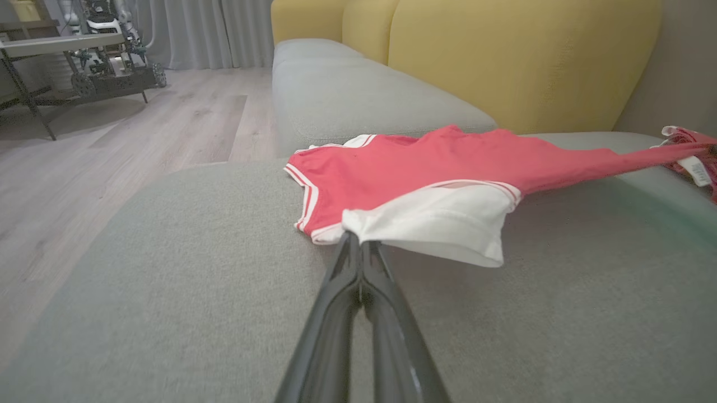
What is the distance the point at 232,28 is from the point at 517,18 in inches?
130.12

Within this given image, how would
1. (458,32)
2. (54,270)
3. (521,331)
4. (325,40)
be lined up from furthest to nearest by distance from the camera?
(325,40)
(458,32)
(54,270)
(521,331)

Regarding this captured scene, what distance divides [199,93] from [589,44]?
97.29 inches

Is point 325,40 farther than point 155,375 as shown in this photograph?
Yes

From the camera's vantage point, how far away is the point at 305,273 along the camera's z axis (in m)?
0.229

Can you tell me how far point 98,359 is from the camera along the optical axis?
177 mm

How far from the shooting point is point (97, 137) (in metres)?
1.404

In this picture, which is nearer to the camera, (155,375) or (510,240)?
(155,375)

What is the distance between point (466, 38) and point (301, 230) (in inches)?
35.95

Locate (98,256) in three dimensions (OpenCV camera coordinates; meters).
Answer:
(-0.258, 0.043, 0.260)

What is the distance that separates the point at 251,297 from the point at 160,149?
1457 mm

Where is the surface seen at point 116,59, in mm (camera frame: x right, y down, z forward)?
(-1923, -1221, 2062)

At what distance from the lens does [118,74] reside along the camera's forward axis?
207.6cm

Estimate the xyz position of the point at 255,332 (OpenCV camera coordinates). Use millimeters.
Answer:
(-73, 83, 190)

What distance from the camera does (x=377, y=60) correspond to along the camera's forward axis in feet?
5.311

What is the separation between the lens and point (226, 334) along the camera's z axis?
18.9 centimetres

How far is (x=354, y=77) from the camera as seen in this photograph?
36.64 inches

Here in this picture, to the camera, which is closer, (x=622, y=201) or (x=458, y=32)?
(x=622, y=201)

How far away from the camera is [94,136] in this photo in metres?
1.415

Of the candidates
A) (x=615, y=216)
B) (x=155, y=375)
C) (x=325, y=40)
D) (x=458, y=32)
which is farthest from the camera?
(x=325, y=40)

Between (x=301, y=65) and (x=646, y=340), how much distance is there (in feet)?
4.238

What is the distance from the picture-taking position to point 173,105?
6.204ft

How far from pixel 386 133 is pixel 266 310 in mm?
502
